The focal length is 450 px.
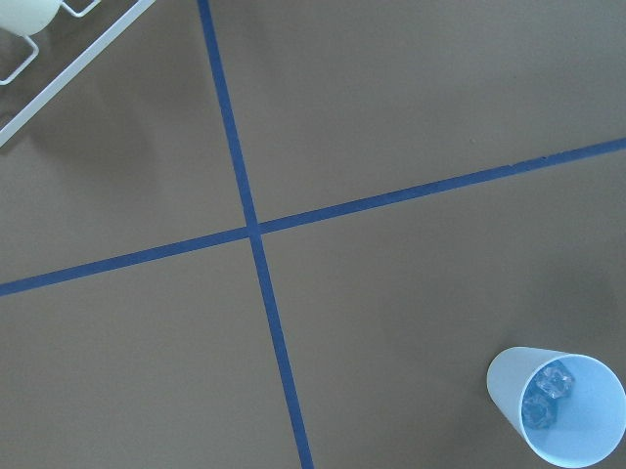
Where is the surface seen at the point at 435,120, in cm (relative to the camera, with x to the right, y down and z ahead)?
(10.6, -10.1, 39.5)

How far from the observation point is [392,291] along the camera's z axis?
386 mm

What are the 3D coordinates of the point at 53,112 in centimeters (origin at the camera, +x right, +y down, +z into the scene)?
(-22.2, -10.6, 38.7)

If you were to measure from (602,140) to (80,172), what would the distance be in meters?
0.45

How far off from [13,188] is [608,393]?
0.49 m

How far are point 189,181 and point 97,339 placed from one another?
0.15 m

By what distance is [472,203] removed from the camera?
1.285ft

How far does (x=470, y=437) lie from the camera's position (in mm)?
382

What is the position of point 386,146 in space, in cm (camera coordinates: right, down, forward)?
(6.3, -7.9, 39.2)

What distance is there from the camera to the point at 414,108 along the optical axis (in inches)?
15.54

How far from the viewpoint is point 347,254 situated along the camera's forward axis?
387 millimetres

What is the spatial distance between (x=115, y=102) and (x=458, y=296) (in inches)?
13.24

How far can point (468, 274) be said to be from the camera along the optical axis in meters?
0.39

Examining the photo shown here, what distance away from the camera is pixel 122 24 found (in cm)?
38.9

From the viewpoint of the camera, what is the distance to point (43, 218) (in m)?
0.38

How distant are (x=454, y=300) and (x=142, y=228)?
0.890 feet

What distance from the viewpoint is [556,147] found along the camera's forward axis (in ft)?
1.30

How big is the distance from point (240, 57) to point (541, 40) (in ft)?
0.87
